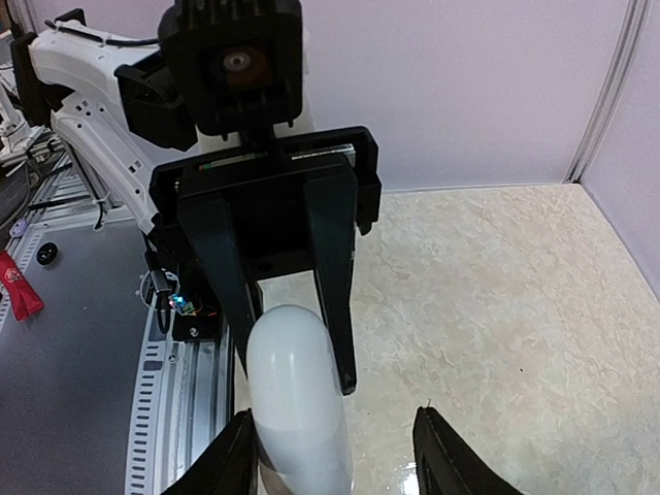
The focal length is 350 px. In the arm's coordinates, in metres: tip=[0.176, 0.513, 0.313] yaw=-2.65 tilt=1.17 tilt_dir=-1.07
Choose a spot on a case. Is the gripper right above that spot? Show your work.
Case: pixel (294, 396)
Where the gripper would land: (335, 427)
Gap right in the image ≈ -0.010 m
Gap up in the image ≈ 0.005 m
Image right, in the arm's axes = (cos(yaw), sin(yaw)) = (cos(-2.65), sin(-2.65)) = (-0.882, -0.472)
Image up, in the arm's axes = (-sin(yaw), cos(yaw)) = (0.472, -0.882)
Move = gap right · image right + gap up · image up = -0.010 · (-0.882, -0.472) + 0.005 · (0.472, -0.882) = (0.011, 0.000) m
New position = tip + move = (0.176, 0.513) + (0.011, 0.000) = (0.187, 0.513) m
Length of the move = √(0.011² + 0.000²) = 0.011 m
Lined up (within 0.02 m)? 0.011 < 0.02, so yes
